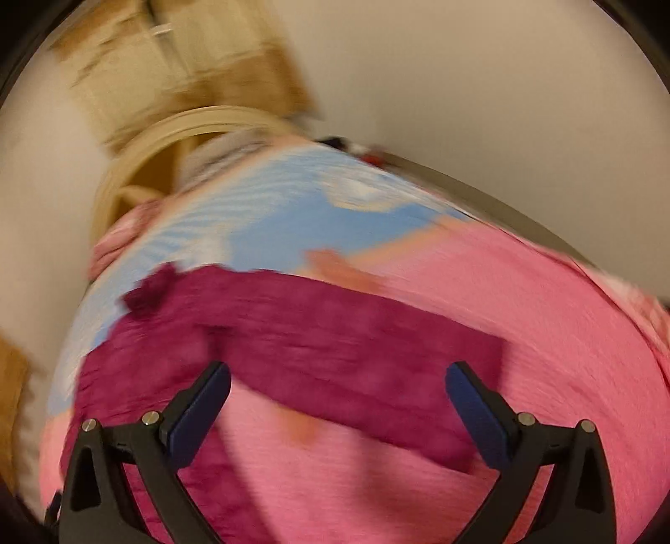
**Question:** Estimate how far from the lens pixel x=221, y=165 is. I need it in meters. Number only.
**Answer:** 1.223

**Question:** I'd like the distance from the camera to pixel x=417, y=450. I need it in meters. Number only.
**Answer:** 0.168

**Question:** How far away does pixel x=240, y=121 sit from the point where this was shot? I need it in meters. Number only.
**Answer:** 1.341

**Question:** depth check: pixel x=271, y=427 vs pixel x=220, y=356, which is farther
**Answer:** pixel x=220, y=356

**Question:** Judging from the image, how far is pixel x=482, y=142 from pixel x=337, y=454? I need it in meters. Number only.
**Answer:** 1.306

**Question:** Is pixel x=482, y=142 nearer to the camera than pixel x=337, y=454, or the other way round?
**Answer:** pixel x=337, y=454

**Question:** I'd like to know the distance between pixel x=417, y=450 and pixel x=240, y=121. I need it in meters. Number only.
**Answer:** 1.837

